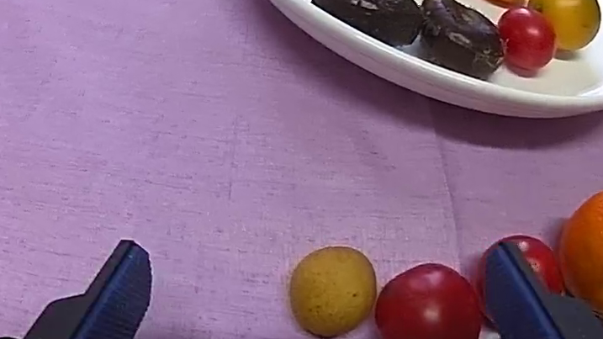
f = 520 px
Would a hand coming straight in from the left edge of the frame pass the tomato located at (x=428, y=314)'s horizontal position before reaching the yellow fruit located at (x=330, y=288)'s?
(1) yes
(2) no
2

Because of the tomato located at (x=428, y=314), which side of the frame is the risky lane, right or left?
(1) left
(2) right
2

